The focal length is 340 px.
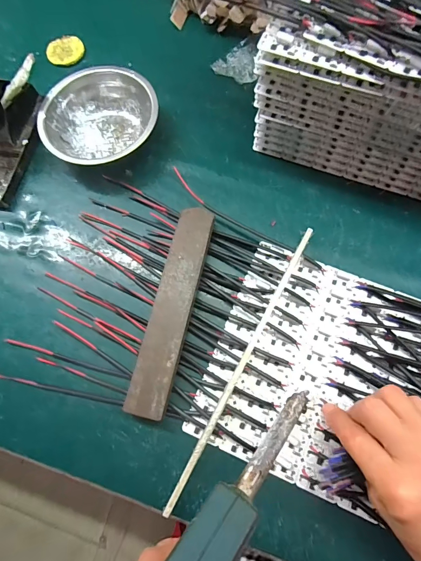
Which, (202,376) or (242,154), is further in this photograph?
(242,154)

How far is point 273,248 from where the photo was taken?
34.4 centimetres

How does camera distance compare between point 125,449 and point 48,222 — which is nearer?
point 125,449

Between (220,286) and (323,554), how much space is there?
0.776 ft

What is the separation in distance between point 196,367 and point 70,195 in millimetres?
237

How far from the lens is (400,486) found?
0.673ft

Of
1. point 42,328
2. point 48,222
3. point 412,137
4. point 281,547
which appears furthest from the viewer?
point 48,222

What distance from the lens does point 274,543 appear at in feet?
0.88

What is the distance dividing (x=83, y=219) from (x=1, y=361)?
0.16 metres

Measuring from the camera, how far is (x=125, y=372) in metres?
0.31

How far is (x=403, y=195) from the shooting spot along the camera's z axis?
36.0cm

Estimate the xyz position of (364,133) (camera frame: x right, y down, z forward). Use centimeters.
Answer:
(14.3, -13.7, 31.2)

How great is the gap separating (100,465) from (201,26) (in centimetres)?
51.7

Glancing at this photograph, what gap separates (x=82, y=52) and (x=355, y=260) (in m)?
0.43

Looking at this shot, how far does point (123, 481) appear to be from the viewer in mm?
289

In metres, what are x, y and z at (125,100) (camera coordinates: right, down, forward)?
(-0.102, -0.215, 0.401)

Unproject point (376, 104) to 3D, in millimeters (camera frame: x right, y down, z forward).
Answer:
(140, -148, 281)

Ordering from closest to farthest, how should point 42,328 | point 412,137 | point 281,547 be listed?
1. point 281,547
2. point 412,137
3. point 42,328

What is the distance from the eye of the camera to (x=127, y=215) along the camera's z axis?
0.36 metres

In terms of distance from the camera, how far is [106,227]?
0.36 metres

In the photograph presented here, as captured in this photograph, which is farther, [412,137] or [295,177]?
[295,177]

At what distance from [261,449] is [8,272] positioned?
0.998 ft

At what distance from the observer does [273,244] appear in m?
0.35
